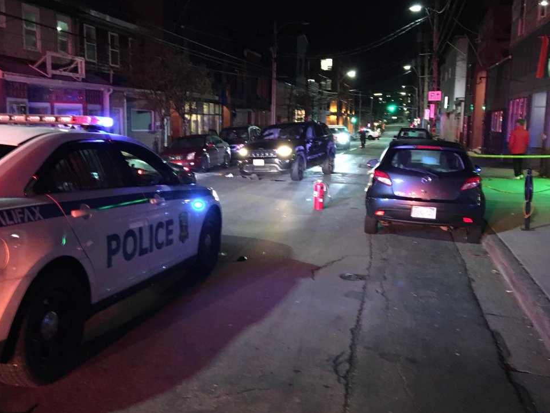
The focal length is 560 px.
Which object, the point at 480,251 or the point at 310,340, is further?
the point at 480,251

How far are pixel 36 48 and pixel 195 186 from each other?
18.6 metres

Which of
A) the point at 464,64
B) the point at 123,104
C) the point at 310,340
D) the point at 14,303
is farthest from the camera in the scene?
the point at 464,64

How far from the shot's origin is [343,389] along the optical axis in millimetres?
4154

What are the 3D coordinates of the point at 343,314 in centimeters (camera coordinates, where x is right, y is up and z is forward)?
(70, -110, 573)

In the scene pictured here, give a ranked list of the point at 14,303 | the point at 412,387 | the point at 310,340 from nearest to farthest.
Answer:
the point at 14,303, the point at 412,387, the point at 310,340

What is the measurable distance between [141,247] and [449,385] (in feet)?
9.21

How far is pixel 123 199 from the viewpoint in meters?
4.74

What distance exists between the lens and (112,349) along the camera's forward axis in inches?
185

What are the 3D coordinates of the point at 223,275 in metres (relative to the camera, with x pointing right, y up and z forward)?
(-0.64, -0.86, 6.94)

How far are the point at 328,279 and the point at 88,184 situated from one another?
3.43 m

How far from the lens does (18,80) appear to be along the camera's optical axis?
19257 millimetres

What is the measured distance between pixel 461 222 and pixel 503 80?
20.0 m

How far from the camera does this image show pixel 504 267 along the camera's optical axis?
760 centimetres

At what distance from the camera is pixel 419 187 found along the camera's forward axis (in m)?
8.75

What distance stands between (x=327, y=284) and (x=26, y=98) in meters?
18.1

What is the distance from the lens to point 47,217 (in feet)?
12.5

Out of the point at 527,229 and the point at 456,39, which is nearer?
the point at 527,229

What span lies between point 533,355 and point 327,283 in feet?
8.05

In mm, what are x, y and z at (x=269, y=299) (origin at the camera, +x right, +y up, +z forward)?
(-58, -1015, 6100)

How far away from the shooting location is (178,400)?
153 inches

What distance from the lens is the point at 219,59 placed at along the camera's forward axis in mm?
34598

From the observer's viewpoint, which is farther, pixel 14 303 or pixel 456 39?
pixel 456 39
